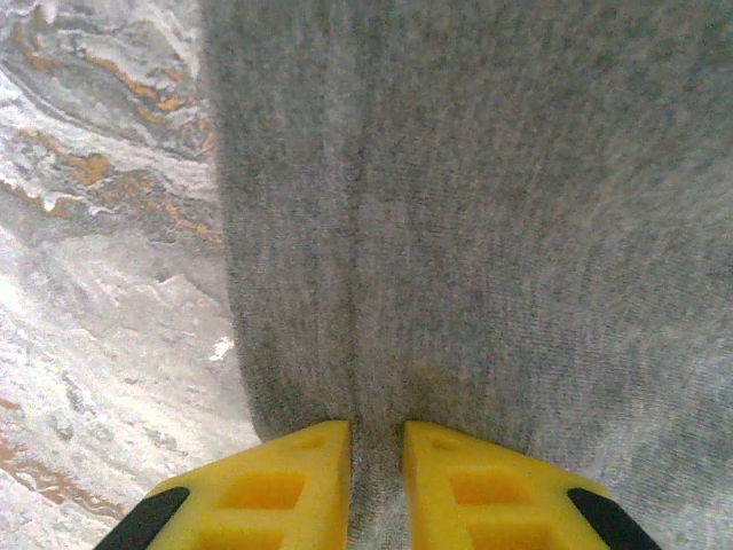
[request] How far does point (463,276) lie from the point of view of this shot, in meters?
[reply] About 0.081 meters.
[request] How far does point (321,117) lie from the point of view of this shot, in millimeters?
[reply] Roughly 75 millimeters from the viewpoint.
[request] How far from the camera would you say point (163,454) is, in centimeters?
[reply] Depth: 10.4 centimeters.
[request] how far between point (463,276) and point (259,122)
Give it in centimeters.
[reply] Around 4.5 centimeters.
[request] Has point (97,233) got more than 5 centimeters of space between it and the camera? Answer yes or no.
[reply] yes
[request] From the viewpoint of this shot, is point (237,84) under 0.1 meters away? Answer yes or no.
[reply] yes
